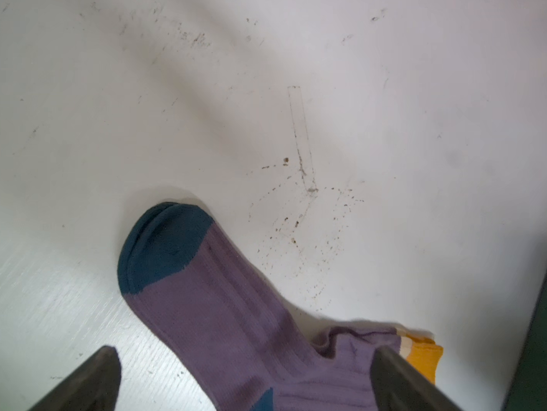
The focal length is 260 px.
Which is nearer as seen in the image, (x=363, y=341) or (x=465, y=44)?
(x=363, y=341)

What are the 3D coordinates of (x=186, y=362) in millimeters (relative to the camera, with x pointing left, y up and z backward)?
(63, -106, -175)

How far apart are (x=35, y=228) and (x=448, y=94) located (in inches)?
15.23

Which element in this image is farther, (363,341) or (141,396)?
(363,341)

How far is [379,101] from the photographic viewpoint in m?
0.260

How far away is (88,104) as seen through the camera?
0.535ft

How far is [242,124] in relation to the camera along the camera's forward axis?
20.5 cm

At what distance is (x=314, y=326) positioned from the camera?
223 millimetres

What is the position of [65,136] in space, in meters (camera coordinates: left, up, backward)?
(0.138, 0.042, -0.157)

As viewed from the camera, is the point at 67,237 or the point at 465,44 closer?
the point at 67,237

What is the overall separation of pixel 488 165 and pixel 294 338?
11.39 inches

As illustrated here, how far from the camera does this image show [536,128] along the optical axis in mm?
354

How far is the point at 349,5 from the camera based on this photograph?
251 millimetres

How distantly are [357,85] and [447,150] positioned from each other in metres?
0.122

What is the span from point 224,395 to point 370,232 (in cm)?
17.8

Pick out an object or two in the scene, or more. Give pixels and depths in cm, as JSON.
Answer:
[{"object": "sock", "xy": [221, 311], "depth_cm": 18.2}]

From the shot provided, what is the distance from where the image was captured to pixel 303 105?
22.8 cm

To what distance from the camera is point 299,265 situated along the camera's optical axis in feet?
0.720
